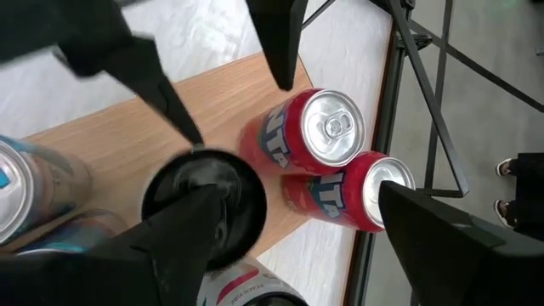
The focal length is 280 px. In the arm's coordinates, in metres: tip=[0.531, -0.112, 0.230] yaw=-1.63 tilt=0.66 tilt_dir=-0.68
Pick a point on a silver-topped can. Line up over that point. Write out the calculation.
Silver-topped can: at (44, 175)
Spot straight below the gripper: (262, 199)
Offset right in the image ≈ -0.099 m
Offset up in the image ≈ 0.010 m
Image right, in the arm's axes = (cos(yaw), sin(yaw)) = (cos(-1.63), sin(-1.63)) = (-0.059, -0.998)
Image up, in the arm's axes = (-sin(yaw), cos(yaw)) = (0.998, -0.059)
Move = offset right × image right + offset up × image up = -0.099 × (-0.059, -0.998) + 0.010 × (0.998, -0.059) = (0.016, 0.098) m
Target = tip + move = (0.531, -0.112) + (0.016, 0.098) = (0.547, -0.014) m
Distance to move = √(0.016² + 0.098²) = 0.099 m
Lined up before moving (within 0.02 m)? 0.099 ≥ 0.02, so no
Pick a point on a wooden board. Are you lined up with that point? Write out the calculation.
Wooden board: at (123, 140)
Spot straight below the gripper: (262, 199)
Offset right in the image ≈ -0.077 m
Offset up in the image ≈ 0.051 m
Image right, in the arm's axes = (cos(yaw), sin(yaw)) = (cos(-1.63), sin(-1.63)) = (-0.059, -0.998)
Image up, in the arm's axes = (-sin(yaw), cos(yaw)) = (0.998, -0.059)
Move = offset right × image right + offset up × image up = -0.077 × (-0.059, -0.998) + 0.051 × (0.998, -0.059) = (0.055, 0.074) m
Target = tip + move = (0.531, -0.112) + (0.055, 0.074) = (0.586, -0.038) m
Distance to move = √(0.055² + 0.074²) = 0.092 m
Lined up (within 0.02 m)? 0.092 ≥ 0.02, so no
